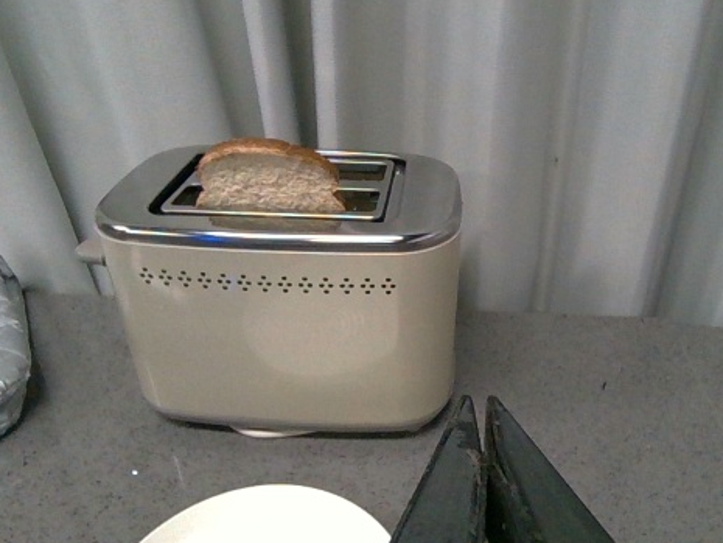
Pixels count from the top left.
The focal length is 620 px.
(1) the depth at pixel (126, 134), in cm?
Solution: Around 59.4cm
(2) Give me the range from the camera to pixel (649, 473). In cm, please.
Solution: Around 44.2cm
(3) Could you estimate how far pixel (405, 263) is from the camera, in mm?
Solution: Around 393mm
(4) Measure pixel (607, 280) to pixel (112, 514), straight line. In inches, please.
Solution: Around 19.1in
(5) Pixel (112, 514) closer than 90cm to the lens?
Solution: Yes
